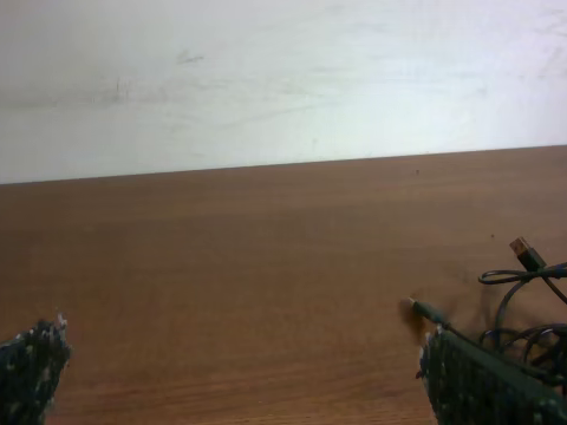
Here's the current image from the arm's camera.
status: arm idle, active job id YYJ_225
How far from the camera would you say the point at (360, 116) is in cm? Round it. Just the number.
62
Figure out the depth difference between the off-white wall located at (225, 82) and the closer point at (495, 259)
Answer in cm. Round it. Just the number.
15
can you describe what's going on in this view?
a mostly bare brown surface runs up to a pale, slightly scuffed wall. on the right there's a dark tangle with connectors at the ends, and dark gripper fingers poke in from the bottom corners.
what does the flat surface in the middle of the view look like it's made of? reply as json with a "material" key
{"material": "wood"}
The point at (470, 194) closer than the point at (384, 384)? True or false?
False
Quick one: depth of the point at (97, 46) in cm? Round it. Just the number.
51
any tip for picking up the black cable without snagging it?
grip the bundle gently, don't yank the ends
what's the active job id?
YYJ_225
